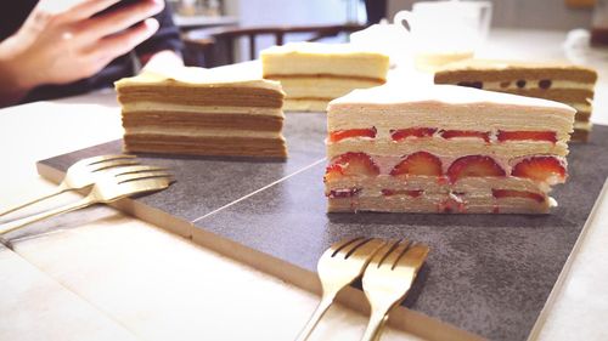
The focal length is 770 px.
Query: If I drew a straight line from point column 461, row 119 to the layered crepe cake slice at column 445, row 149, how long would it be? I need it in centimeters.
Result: 1.5 centimeters
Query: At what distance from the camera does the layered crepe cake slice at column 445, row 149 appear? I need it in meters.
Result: 0.344 meters
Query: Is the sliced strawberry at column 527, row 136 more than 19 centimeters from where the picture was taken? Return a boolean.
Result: True
